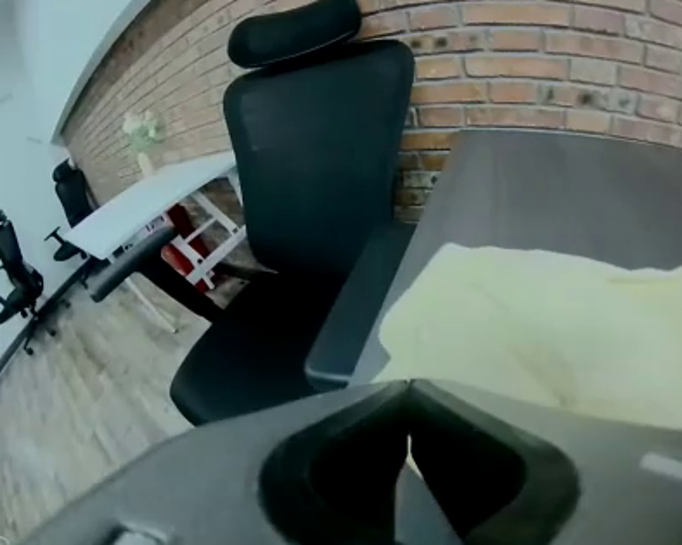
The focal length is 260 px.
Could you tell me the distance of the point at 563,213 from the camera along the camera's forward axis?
0.225 meters

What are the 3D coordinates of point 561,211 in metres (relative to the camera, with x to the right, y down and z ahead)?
(0.251, -0.070, 0.228)

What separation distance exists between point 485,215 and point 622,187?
24.0cm

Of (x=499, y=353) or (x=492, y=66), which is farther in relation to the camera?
(x=492, y=66)

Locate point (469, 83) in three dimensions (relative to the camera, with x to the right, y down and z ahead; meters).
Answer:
(0.274, -0.438, 0.462)

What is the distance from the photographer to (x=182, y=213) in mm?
1093

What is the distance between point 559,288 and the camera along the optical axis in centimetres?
15.5

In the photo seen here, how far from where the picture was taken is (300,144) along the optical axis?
0.584m

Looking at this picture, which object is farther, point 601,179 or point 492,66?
point 492,66

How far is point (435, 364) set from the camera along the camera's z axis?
0.521ft

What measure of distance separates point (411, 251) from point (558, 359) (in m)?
0.163

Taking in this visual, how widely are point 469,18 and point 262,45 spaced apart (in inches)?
18.62

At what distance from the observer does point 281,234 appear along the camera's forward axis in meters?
0.712

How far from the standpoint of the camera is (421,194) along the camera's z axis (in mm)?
719

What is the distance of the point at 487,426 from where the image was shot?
0.064m

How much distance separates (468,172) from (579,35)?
1.440 ft

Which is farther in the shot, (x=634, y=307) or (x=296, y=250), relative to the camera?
(x=296, y=250)

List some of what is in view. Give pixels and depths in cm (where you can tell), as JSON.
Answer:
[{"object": "black office chair", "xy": [317, 163], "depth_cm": 58.2}, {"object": "brick wall", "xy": [634, 11]}]
